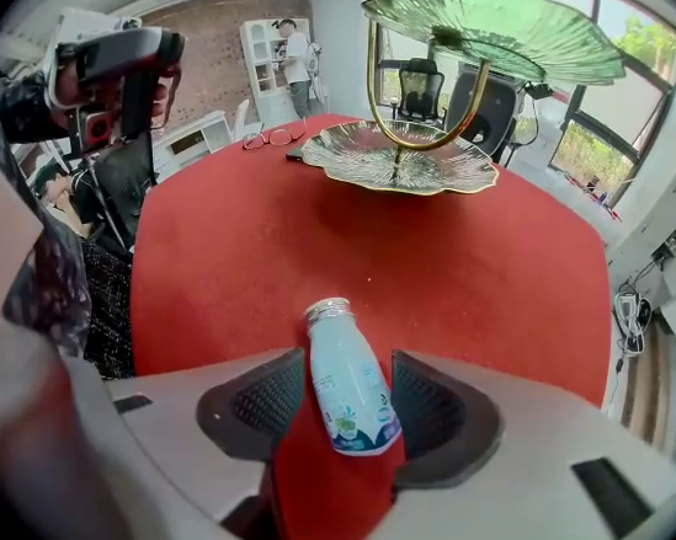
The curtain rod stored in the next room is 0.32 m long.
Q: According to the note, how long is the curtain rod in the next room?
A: The curtain rod is 0.32 m long.
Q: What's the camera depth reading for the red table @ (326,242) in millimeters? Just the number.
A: 180
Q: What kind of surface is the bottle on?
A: A red tabletop
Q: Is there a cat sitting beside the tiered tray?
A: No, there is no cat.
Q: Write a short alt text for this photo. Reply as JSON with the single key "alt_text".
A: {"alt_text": "A gripper's two dark jaws on either side of a small bottle, with a two-tiered tray and a pair of glasses further back and people in the room."}
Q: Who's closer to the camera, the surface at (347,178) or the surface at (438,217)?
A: surface at (347,178)
